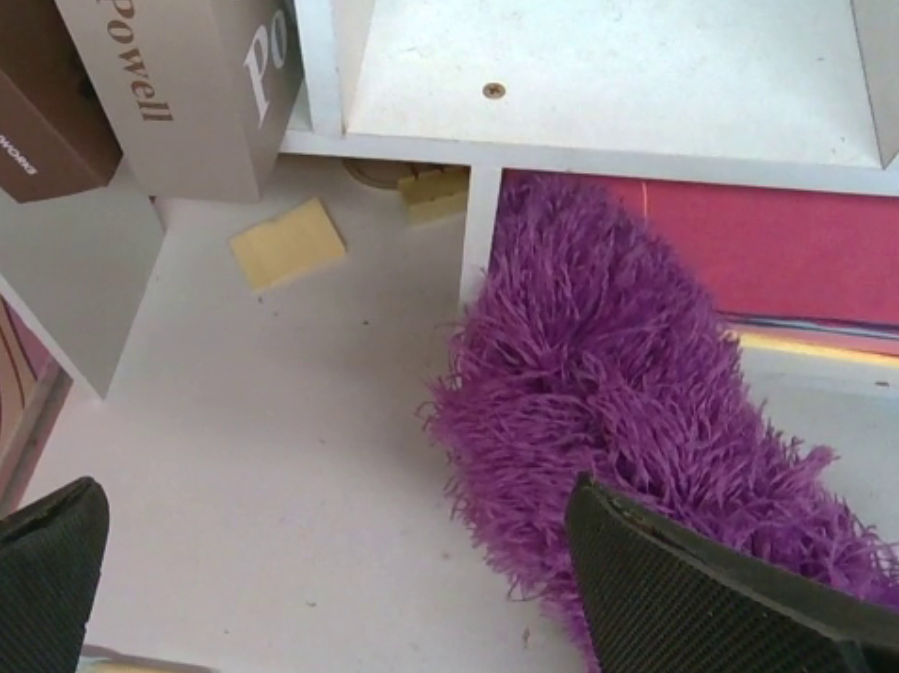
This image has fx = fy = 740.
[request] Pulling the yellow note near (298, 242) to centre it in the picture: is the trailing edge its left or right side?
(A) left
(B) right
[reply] A
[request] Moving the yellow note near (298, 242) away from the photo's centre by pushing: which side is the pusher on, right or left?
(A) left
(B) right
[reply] B
